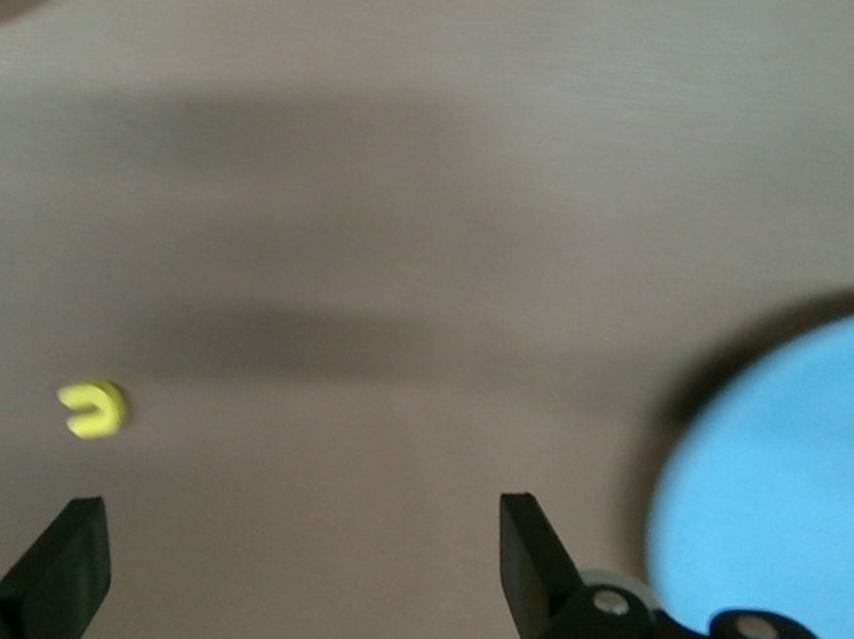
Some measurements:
The blue plate at pixel [782, 481] closer than 100 mm to the fingertips?
Answer: No
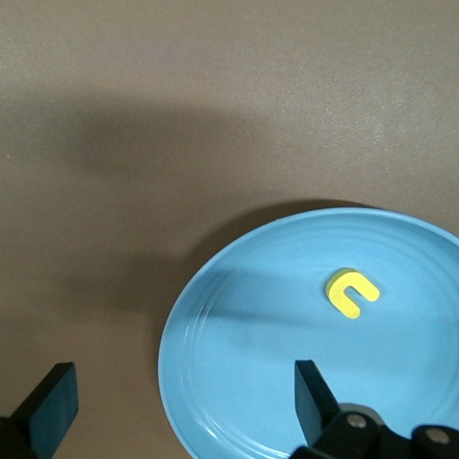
The round sky blue plastic plate at pixel [338, 335] closer than 59 mm to the fingertips?
Answer: No
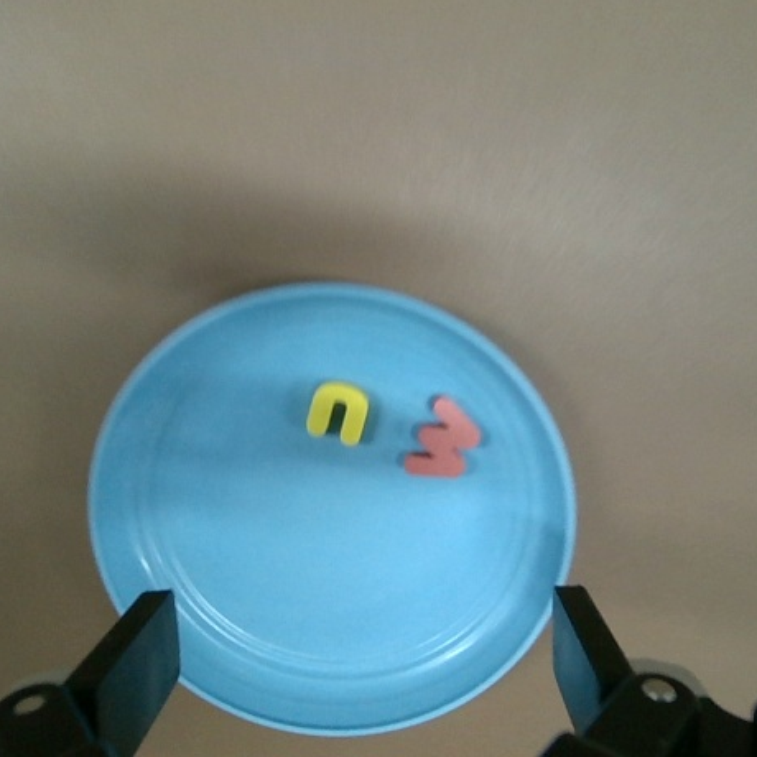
The sky-blue round plastic plate at pixel [208, 527] closer than 59 mm to the fingertips?
Answer: No
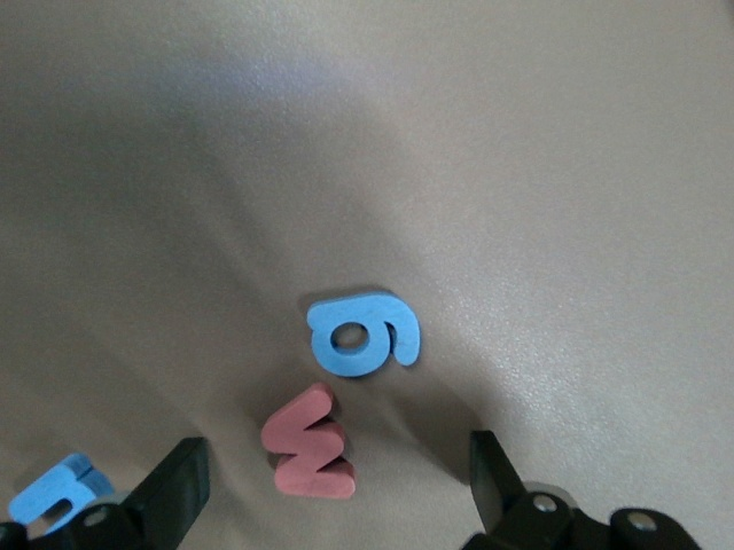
The blue letter at pixel [364, 332] closer than 100 mm to the fingertips?
Answer: Yes
